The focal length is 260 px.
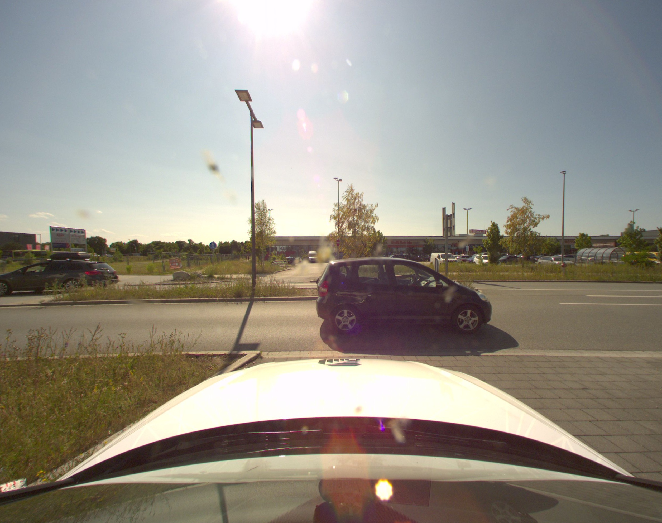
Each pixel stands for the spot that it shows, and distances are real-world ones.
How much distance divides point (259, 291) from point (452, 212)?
498 inches

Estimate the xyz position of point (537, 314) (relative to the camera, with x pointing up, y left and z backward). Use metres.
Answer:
(-1.35, -5.36, -6.51)

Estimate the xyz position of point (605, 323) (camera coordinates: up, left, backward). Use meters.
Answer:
(-1.39, -6.26, -5.70)

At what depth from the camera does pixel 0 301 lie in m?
9.50

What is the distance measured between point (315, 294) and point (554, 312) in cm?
656

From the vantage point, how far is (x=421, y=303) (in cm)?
514

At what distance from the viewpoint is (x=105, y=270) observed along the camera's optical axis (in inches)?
425

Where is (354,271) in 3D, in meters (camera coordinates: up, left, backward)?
(-0.22, -0.51, -5.61)

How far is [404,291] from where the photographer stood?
202 inches

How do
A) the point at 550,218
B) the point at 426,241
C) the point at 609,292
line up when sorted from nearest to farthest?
the point at 609,292 → the point at 550,218 → the point at 426,241

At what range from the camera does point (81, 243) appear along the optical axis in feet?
56.0

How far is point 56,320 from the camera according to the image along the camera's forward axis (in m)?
6.73

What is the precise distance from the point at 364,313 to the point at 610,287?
553 inches

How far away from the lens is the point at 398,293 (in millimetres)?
5105

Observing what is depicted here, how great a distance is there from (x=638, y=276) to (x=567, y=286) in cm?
722

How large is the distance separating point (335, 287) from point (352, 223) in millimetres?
17780

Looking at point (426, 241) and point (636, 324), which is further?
point (426, 241)

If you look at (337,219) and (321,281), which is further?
(337,219)

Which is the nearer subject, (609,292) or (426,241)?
(609,292)

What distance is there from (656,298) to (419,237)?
5921cm

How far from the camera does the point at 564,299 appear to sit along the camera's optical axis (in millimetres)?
8404

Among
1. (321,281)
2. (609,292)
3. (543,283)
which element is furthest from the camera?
(543,283)

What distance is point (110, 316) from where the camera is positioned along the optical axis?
23.1ft
